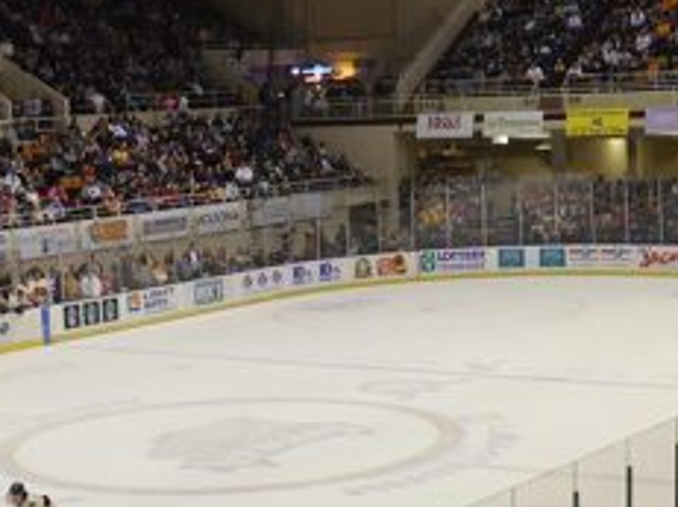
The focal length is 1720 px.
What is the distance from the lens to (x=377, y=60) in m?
62.4

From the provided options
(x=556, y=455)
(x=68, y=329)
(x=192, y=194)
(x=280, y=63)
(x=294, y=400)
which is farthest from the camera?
(x=280, y=63)

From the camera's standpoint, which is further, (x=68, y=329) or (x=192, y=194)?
(x=192, y=194)

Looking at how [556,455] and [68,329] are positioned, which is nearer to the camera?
[556,455]

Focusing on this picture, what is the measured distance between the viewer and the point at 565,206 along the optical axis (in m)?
49.2

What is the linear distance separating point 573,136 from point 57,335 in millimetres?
21868

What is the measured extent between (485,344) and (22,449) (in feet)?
39.6

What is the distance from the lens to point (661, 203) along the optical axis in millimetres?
47719

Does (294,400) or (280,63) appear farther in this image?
(280,63)

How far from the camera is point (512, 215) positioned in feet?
163

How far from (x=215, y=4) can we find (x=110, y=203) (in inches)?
873

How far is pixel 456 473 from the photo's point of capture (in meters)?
23.2

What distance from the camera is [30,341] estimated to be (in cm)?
3819

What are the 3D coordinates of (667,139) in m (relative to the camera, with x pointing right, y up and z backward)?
(10.33, 3.58, -54.53)

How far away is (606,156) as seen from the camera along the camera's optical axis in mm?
55555

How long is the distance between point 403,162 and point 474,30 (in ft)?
20.2

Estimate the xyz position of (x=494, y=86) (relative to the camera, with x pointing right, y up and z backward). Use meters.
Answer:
(5.06, 5.43, -56.53)

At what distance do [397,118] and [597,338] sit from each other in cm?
2159

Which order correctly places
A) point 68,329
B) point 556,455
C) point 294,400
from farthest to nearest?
point 68,329 > point 294,400 > point 556,455

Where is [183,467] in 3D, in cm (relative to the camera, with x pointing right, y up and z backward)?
(-221, -305, -2438)

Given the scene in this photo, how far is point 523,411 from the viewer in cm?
2754

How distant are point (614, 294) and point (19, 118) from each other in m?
18.0

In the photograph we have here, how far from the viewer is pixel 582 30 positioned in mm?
56935
